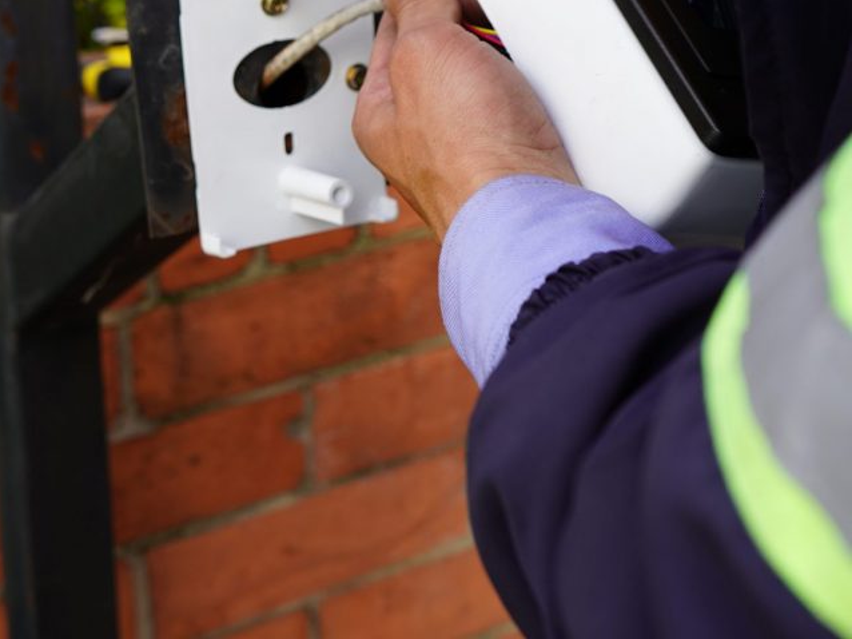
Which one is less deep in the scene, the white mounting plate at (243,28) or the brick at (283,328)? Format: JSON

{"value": "white mounting plate"}

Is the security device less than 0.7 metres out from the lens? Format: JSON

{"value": false}

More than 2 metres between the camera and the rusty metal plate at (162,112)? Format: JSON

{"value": false}

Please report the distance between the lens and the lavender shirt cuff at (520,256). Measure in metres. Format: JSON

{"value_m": 0.924}

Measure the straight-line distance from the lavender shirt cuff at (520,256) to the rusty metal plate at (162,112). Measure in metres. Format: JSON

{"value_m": 0.260}

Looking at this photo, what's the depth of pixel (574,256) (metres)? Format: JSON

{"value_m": 0.915}

